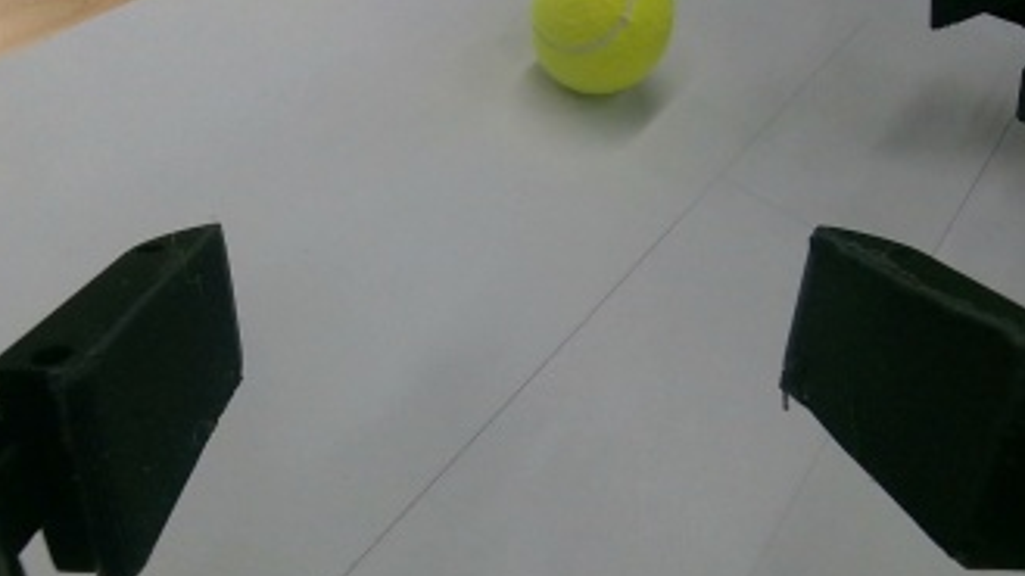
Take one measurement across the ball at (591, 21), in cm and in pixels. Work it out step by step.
Actual span ≈ 6.2 cm
Edges: (531, 21), (671, 21)
Apparent span = 671 − 531 = 140 px
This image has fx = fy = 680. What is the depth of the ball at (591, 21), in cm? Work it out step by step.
Depth = focal length × actual span ÷ apparent span = 680 × 6.2 ÷ 140 = 30.1 cm
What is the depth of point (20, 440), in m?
0.068
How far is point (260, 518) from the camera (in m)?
0.202
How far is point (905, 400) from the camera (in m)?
0.079
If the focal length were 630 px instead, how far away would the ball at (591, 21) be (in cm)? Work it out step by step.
Depth = focal length × actual span ÷ apparent span = 630 × 6.2 ÷ 140 = 27.9 cm
